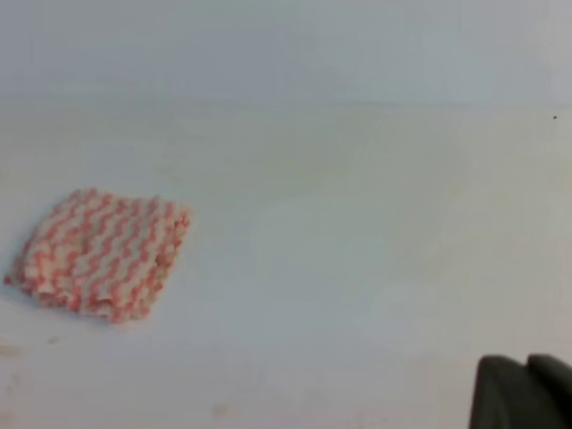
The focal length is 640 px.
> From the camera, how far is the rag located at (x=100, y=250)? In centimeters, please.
38.5 centimeters
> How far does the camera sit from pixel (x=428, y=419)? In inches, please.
12.2 inches
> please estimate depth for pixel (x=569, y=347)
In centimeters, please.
35.7 centimeters
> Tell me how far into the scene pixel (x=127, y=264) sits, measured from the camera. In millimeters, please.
372 millimeters
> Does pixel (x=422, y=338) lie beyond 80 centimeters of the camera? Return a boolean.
false
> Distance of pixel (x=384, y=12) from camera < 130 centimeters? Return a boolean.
true
